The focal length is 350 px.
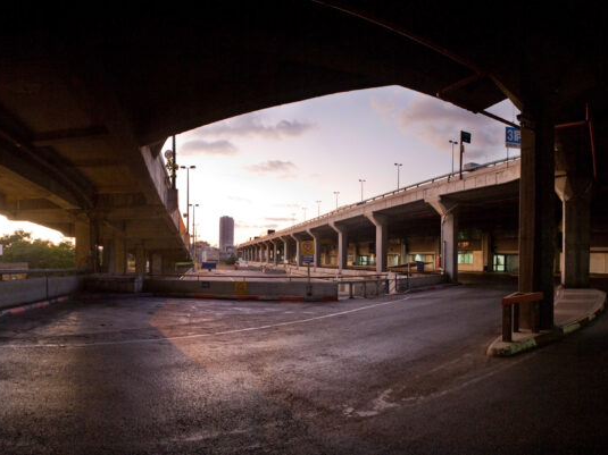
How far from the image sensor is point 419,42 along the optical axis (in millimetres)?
7590

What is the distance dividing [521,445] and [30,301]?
62.0 ft

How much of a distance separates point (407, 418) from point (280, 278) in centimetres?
1864

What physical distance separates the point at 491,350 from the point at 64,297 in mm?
19624

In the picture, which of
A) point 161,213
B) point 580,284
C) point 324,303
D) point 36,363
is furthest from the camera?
point 161,213

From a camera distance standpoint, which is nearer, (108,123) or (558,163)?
(108,123)

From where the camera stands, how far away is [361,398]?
5.30 m

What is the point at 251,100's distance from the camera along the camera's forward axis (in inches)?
470

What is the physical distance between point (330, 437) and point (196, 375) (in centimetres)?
327

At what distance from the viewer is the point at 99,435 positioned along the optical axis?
4.09 meters

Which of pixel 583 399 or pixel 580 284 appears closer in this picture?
pixel 583 399

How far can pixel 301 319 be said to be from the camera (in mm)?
13114

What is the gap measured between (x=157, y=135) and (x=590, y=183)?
995 inches

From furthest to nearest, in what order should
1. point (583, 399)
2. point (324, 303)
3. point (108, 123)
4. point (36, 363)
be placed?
point (324, 303) > point (108, 123) > point (36, 363) > point (583, 399)

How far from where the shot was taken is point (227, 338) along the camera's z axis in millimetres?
9653

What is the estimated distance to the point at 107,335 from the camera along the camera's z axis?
993cm

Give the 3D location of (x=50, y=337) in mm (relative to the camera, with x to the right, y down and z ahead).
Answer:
(-7129, 3101, 9485)

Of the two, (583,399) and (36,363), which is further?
(36,363)

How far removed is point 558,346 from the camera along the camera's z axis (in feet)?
26.7

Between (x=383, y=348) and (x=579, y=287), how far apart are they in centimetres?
2055

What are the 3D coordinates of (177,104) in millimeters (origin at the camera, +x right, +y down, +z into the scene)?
(-4692, -4539, 12770)

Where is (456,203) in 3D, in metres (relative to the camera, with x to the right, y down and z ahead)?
(14.03, -2.20, 33.39)

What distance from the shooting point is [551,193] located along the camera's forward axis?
9.35m
